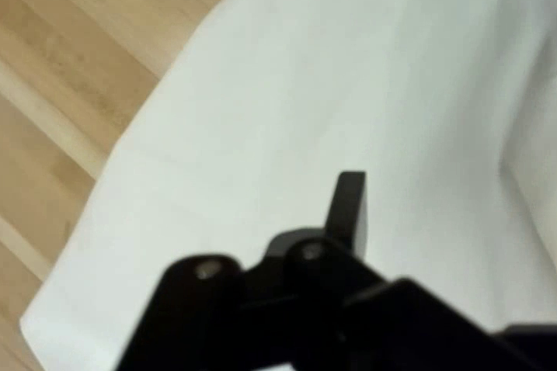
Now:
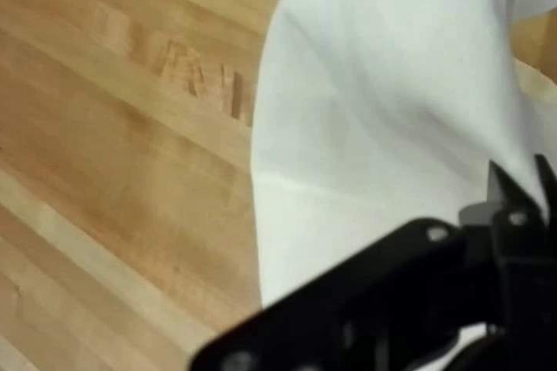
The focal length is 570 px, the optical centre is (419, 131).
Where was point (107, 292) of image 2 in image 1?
out of view
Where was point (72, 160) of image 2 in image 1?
out of view
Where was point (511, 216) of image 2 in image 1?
on the gripper
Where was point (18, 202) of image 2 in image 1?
out of view
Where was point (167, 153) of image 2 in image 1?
out of view
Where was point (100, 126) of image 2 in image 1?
out of view
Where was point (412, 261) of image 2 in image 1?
on the gripper
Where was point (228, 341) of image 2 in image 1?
on the gripper
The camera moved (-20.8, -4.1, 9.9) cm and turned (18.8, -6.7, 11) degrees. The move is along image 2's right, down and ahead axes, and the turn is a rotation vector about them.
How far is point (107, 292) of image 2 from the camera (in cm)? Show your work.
Same point in image 1: out of view, so can't triangulate
Depth ~ 39.7 cm
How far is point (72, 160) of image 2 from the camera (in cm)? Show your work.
Same point in image 1: out of view, so can't triangulate
Depth ~ 40.0 cm
